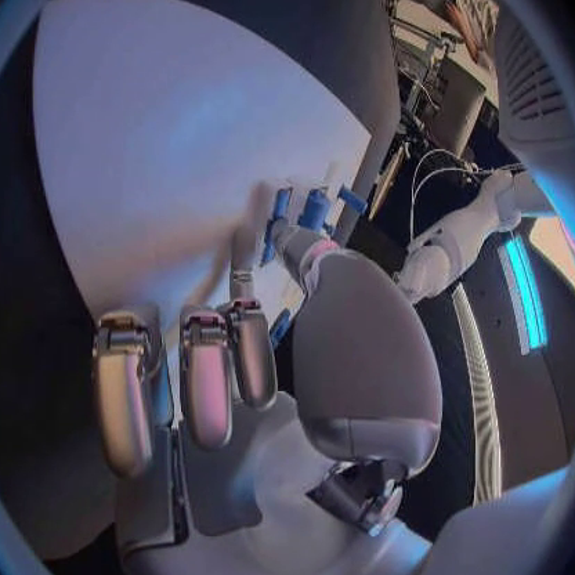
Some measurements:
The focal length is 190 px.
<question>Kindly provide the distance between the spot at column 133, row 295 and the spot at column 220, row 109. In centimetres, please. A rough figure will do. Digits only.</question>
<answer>8</answer>
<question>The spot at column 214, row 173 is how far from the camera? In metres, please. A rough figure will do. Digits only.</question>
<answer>0.08</answer>
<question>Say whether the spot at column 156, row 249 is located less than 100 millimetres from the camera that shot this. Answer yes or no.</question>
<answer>Yes</answer>
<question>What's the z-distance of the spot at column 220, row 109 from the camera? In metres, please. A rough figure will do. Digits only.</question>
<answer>0.06</answer>
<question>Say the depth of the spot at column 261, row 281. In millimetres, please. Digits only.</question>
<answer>195</answer>
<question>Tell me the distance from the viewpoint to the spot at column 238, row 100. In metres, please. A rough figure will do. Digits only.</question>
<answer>0.07</answer>
